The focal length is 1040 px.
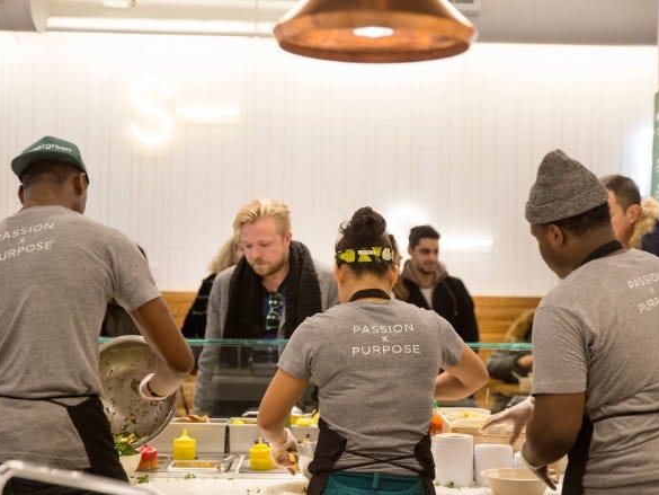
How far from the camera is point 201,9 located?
8083mm

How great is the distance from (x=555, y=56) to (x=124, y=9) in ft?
11.1

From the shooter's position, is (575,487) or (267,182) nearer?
(575,487)

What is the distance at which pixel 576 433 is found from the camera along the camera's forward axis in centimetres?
225

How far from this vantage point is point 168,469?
3399 mm

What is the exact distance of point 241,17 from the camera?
8.09 m

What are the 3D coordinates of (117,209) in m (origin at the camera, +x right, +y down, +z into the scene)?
(-1.66, -0.30, 8.18)

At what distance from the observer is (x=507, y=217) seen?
8.24 metres

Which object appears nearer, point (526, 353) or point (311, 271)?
point (526, 353)

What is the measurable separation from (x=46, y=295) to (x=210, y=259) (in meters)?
5.63

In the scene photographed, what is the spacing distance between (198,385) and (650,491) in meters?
1.93

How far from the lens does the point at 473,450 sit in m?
3.28

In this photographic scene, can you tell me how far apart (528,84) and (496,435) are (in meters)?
5.25

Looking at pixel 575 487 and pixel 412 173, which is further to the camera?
pixel 412 173

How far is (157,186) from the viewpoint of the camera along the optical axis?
8.21 meters

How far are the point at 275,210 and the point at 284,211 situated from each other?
53 millimetres

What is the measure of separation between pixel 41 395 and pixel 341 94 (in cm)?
591

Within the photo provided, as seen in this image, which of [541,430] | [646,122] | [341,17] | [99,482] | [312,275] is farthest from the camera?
[646,122]

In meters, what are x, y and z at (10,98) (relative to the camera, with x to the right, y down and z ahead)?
(-2.48, -1.16, 8.16)

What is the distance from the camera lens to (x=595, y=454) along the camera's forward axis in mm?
2300

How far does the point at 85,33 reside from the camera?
811 cm

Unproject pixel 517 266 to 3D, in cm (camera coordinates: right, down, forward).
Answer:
(150, 15, 821)

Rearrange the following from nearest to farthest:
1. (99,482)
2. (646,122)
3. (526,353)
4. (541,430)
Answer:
(99,482) → (541,430) → (526,353) → (646,122)
